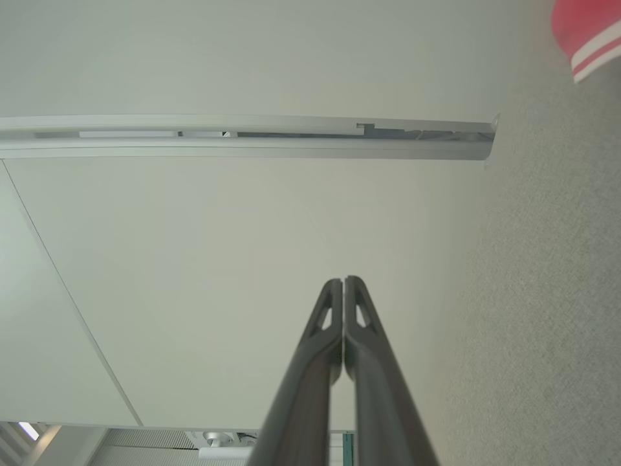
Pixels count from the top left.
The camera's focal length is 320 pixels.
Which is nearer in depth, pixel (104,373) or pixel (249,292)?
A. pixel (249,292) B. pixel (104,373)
A.
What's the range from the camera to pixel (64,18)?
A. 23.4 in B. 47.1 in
A.
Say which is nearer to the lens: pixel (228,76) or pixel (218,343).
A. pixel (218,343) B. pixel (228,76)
B.
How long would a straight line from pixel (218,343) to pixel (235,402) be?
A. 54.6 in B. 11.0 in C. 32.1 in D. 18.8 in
B.
